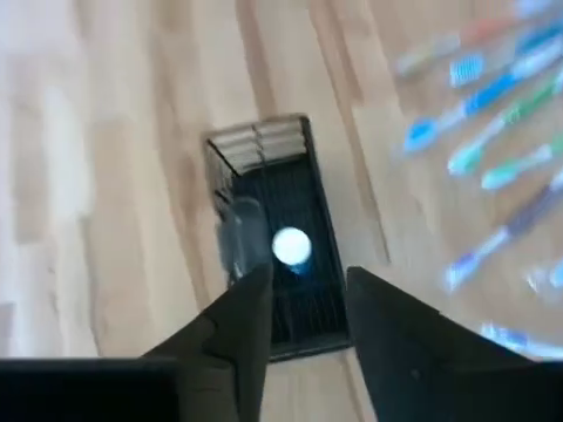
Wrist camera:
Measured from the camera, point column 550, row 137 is 14.8 in away.
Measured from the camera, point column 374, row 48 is 17.1 in away.
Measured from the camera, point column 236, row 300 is 3.2 in away.
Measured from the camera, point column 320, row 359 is 13.7 in away.
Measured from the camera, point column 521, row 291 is 13.4 in away.
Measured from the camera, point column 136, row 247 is 15.7 in away.
